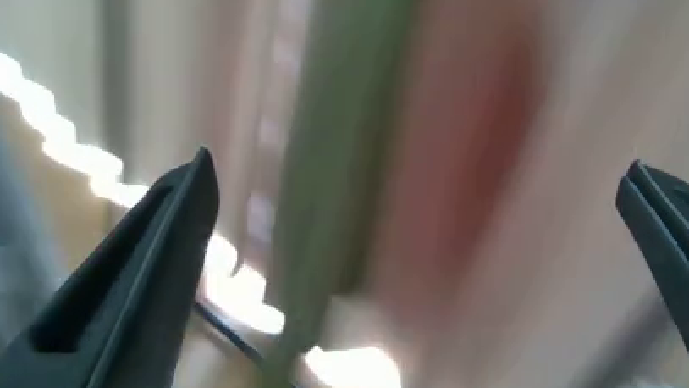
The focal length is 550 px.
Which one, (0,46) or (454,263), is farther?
(0,46)

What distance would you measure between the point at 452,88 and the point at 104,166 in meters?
0.831

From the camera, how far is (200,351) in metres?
0.979

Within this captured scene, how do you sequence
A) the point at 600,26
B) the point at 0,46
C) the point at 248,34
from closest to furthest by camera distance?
the point at 600,26 < the point at 248,34 < the point at 0,46

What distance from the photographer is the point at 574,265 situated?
687mm

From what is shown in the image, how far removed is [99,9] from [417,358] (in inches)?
31.52

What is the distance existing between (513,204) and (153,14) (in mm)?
622

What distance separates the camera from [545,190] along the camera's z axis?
0.658 meters

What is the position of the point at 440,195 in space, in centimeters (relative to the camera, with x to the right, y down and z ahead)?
(13.5, 0.3, 74.5)

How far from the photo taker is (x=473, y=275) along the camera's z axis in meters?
0.784

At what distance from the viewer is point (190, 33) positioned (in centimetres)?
84.1

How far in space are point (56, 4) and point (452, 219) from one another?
792 mm

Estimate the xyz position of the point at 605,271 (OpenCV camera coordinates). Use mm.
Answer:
(333, 100, 670)

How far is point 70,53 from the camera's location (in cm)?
105.4

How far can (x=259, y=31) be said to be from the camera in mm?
762

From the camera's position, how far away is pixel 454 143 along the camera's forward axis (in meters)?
0.694

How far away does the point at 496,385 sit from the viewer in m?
0.878

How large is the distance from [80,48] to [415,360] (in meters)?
0.826

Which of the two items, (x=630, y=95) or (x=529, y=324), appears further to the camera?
(x=529, y=324)

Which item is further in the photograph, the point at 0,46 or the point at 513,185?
the point at 0,46

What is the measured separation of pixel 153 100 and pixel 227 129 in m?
0.179

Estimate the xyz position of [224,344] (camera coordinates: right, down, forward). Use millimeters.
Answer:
(-213, 273, 994)

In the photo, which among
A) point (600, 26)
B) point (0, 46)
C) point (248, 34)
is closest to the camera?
point (600, 26)
